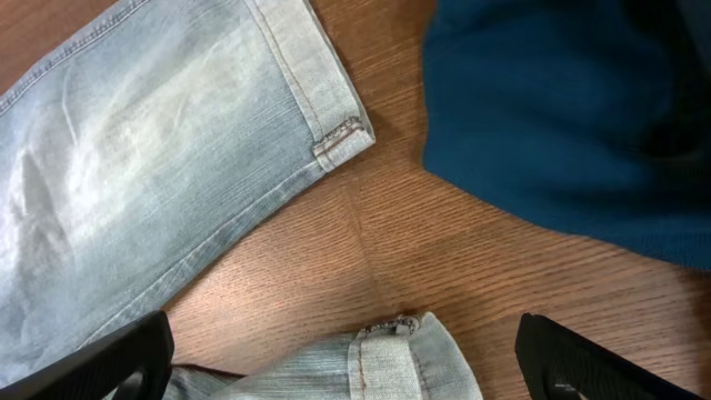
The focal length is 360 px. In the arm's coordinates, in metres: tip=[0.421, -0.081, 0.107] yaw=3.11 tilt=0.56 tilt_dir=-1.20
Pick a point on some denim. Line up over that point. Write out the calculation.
Denim: at (186, 115)
Spot straight below the gripper: (402, 276)
Gap right in the image ≈ -0.153 m
Gap up in the image ≈ 0.108 m
Image right, in the arm's axes = (cos(yaw), sin(yaw)) = (cos(3.11), sin(3.11)) = (-1.000, 0.032)
Image up, in the arm's axes = (-sin(yaw), cos(yaw)) = (-0.032, -1.000)
Move = gap right × image right + gap up × image up = -0.153 × (-1.000, 0.032) + 0.108 × (-0.032, -1.000) = (0.150, -0.113) m
New position = tip + move = (0.421, -0.081) + (0.150, -0.113) = (0.571, -0.194) m
Length of the move = √(0.150² + (-0.113)²) = 0.188 m
Lined up before the move (within 0.02 m)? 0.188 ≥ 0.02, so no
